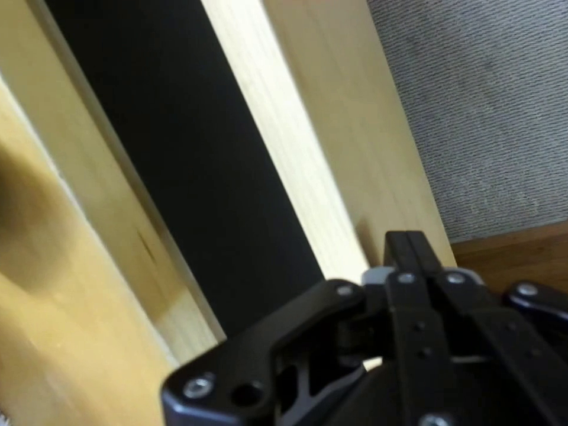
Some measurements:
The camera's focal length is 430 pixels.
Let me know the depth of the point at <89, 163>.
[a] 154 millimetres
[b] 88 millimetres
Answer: [a] 154 millimetres
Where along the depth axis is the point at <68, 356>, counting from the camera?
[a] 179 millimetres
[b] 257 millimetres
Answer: [a] 179 millimetres
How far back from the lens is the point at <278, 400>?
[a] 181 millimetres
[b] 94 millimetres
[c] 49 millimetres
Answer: [b] 94 millimetres
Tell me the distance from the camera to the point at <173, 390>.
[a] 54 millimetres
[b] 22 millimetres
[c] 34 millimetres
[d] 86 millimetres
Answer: [d] 86 millimetres
